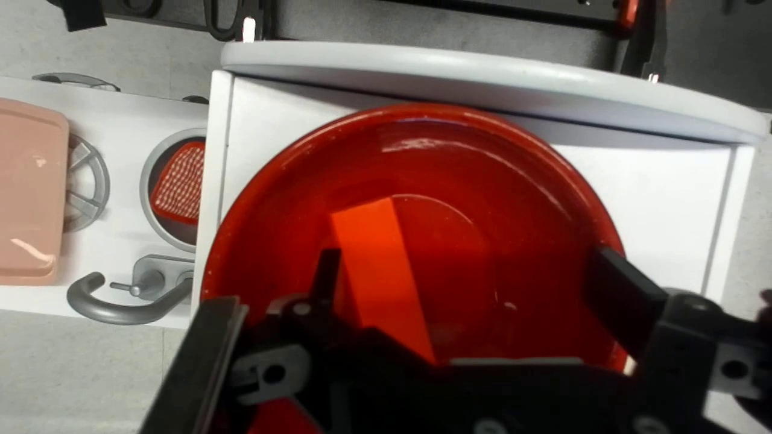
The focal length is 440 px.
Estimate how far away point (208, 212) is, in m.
0.207
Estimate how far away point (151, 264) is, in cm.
57.7
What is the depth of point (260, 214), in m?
0.169
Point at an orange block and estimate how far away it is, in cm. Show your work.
Location: (386, 272)
Opposite edges: (350, 294), (413, 277)
Size in the image = sqrt((413 - 350)**2 + (294 - 277)**2) = 65 px
Real size ~ 2.9 cm
Distance = focal length * real size / size in the image = 440 * 2.9 / 65 = 19.6 cm
